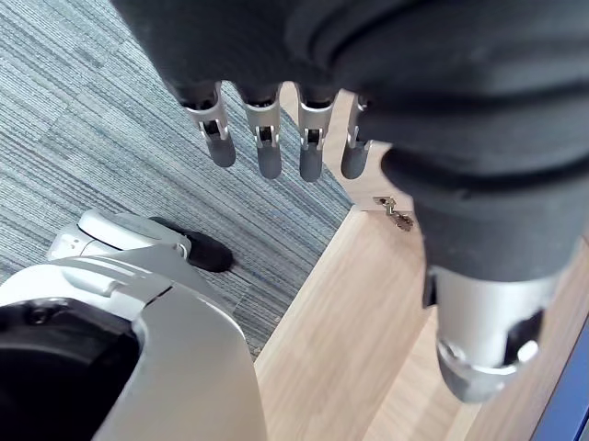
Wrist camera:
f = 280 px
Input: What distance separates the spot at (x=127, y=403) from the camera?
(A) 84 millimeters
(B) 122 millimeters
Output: (A) 84 millimeters
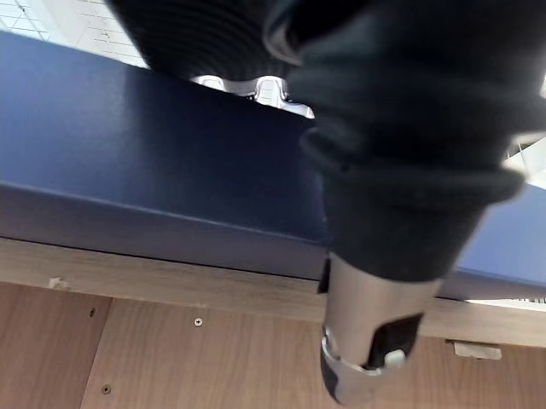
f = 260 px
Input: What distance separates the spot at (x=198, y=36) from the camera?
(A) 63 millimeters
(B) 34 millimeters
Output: (A) 63 millimeters
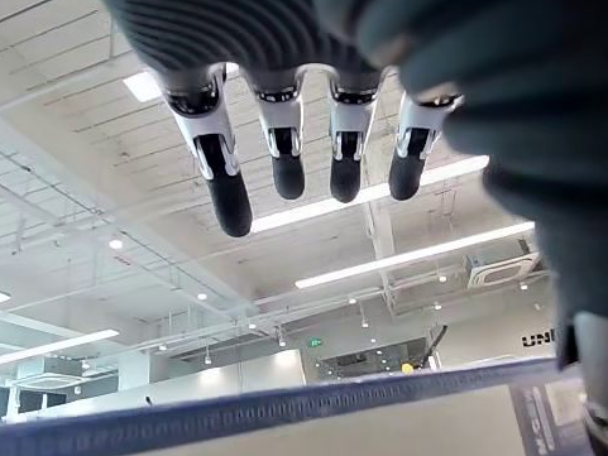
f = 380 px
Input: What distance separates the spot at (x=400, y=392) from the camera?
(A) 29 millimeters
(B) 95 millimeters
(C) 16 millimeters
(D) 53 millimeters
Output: (B) 95 millimeters
